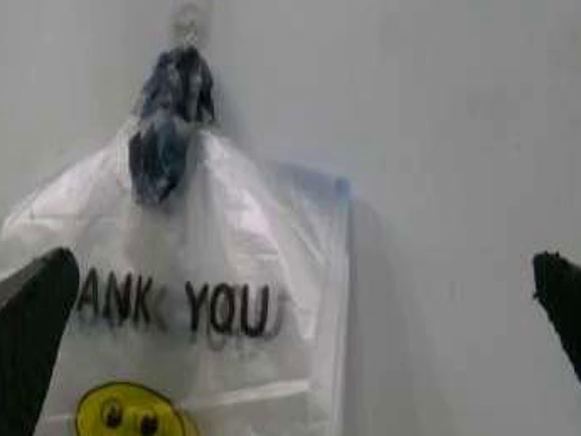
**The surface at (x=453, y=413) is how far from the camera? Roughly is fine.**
0.44 m.

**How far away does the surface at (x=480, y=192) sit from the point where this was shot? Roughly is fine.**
0.45 m.

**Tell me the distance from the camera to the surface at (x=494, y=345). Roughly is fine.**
0.44 m.

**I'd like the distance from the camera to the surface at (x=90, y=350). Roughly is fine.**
0.46 m.

